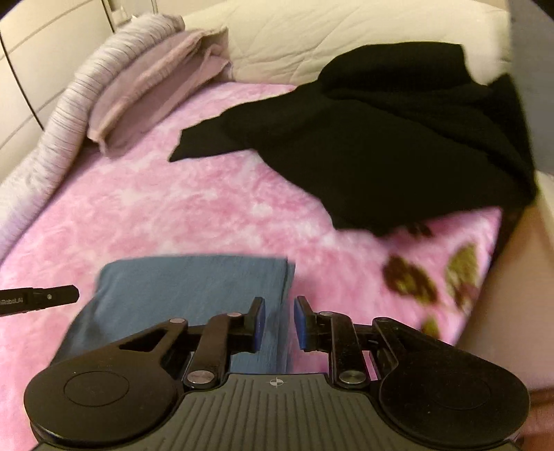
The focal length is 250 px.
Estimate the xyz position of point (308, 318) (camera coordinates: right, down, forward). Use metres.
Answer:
(0.014, 0.031, 0.097)

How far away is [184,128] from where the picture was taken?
526 mm

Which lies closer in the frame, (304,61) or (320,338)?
(320,338)

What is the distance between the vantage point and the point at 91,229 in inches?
15.83

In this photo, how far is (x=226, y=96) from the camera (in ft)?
1.993

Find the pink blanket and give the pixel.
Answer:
[208,205]

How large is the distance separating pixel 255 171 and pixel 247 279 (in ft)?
0.723

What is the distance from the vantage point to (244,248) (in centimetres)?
29.3

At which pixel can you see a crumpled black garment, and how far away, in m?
(388,139), 0.257 m

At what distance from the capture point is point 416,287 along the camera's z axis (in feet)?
0.694

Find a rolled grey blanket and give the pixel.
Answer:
[69, 111]

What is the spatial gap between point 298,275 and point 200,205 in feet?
0.626

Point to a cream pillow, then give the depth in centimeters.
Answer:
(312, 42), 42.7 centimeters

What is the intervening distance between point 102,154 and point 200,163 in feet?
1.424

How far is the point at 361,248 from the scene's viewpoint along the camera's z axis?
10.03 inches

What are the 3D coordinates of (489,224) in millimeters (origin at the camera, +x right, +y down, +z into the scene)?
(266, -18, 232)

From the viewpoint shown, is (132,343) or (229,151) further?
(229,151)

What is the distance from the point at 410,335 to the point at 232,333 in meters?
0.062

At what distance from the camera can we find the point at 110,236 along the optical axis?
376 millimetres

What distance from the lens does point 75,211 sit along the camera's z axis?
18.07 inches
